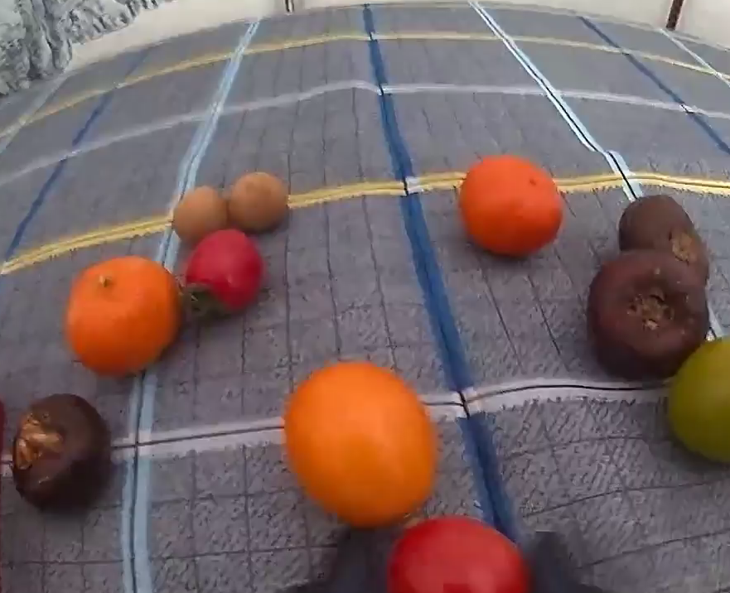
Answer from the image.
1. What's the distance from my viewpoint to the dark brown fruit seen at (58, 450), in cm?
12.3 cm from the camera.
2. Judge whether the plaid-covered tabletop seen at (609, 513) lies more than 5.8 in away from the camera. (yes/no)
No
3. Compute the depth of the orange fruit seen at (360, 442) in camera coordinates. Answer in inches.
Roughly 4.1 in.
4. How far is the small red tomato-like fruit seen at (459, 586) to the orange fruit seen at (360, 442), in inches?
Just about 1.4 in.
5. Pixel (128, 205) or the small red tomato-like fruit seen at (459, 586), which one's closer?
The small red tomato-like fruit seen at (459, 586), by the look of it.
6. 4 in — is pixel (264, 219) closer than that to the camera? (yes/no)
No
